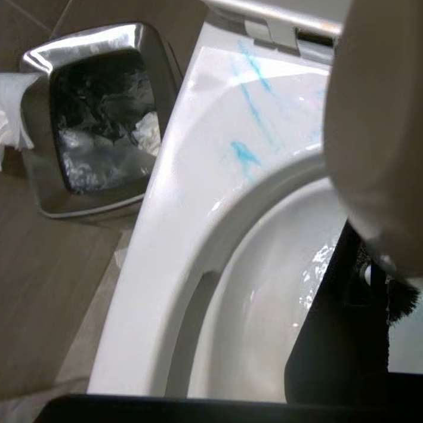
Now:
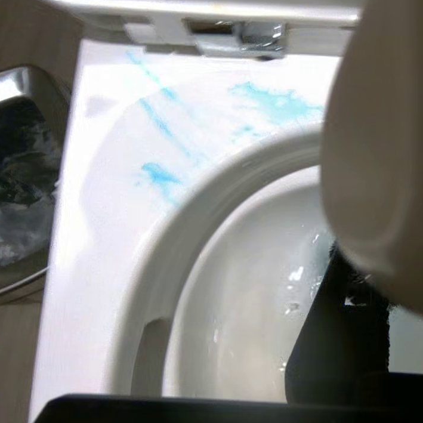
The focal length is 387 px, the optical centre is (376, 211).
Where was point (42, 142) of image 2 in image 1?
[136, 88]
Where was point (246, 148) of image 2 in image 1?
[319, 147]
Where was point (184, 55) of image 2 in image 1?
[285, 54]
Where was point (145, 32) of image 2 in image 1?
[259, 30]
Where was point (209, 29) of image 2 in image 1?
[314, 39]
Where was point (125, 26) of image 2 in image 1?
[244, 22]
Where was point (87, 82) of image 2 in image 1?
[201, 60]
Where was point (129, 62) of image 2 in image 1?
[239, 50]
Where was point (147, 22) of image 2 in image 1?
[264, 24]
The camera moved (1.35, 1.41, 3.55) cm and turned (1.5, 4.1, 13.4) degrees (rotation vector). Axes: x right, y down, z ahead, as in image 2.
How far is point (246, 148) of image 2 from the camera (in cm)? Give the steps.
Match in image 1: (319, 147)
Lens distortion: small
Corrected for the turn = (319, 147) rotated by (-1.5, -4.1, -13.4) degrees = (279, 175)
Parallax in x = 279 - 246 = 33 px
Pixels from centre = 279 - 376 = -97 px
Depth = (focal length * move right - pixels from centre * move ahead) / parallax = (387 * 1.35 - (-97) * 3.55) / 33 = (522.45 - (-344.35)) / 33 = 866.8 / 33 = 26.3 cm
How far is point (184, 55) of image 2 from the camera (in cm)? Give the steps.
Match in image 1: (285, 54)
Lens distortion: small
Corrected for the turn = (285, 54) rotated by (-1.5, -4.1, -13.4) degrees = (223, 91)
Parallax in x = 223 - 184 = 39 px
Pixels from centre = 223 - 376 = -153 px
Depth = (focal length * move right - pixels from centre * move ahead) / parallax = (387 * 1.35 - (-153) * 3.55) / 39 = (522.45 - (-543.15)) / 39 = 1065.6 / 39 = 27.3 cm
